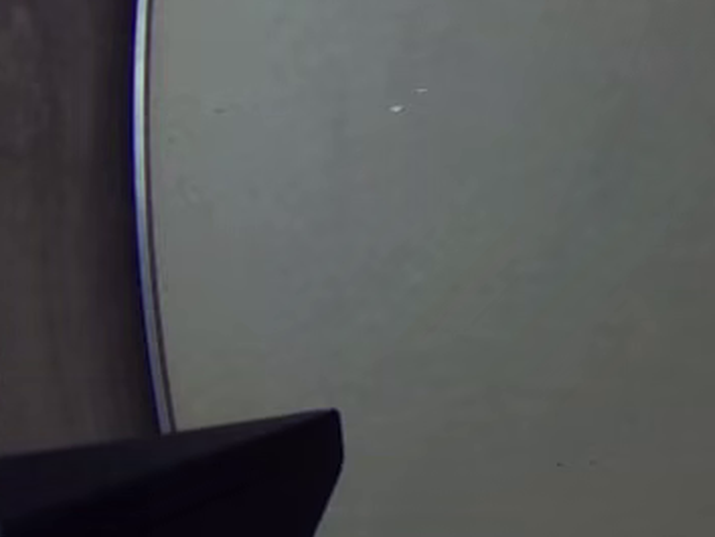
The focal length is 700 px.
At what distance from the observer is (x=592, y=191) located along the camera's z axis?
0.57 m

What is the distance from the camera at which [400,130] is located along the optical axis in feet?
2.06

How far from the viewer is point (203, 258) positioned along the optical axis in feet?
2.27

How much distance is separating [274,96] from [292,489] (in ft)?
2.01

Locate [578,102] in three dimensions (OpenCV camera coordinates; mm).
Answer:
(189, -146, 578)

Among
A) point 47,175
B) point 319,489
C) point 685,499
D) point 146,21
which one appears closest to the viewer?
point 319,489

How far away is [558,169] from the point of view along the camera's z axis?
58.4 cm

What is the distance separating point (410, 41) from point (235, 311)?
0.30 m

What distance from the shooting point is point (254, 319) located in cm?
67.4

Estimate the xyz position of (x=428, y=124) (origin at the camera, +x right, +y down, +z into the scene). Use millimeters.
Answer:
(61, -129, 620)

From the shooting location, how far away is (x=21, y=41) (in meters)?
0.60

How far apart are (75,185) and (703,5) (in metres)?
0.63

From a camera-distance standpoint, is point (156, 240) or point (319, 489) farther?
point (156, 240)

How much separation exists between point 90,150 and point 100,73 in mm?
87

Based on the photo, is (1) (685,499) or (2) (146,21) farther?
(2) (146,21)

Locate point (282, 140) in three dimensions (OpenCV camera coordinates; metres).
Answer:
(-0.074, -0.120, 0.665)

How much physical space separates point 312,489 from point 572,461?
1.759ft

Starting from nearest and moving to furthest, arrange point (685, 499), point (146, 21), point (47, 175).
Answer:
1. point (685, 499)
2. point (47, 175)
3. point (146, 21)

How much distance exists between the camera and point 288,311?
66.3 cm

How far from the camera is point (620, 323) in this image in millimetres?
567

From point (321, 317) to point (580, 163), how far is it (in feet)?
0.90

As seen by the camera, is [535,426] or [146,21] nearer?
[535,426]

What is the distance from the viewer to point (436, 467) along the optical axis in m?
0.62
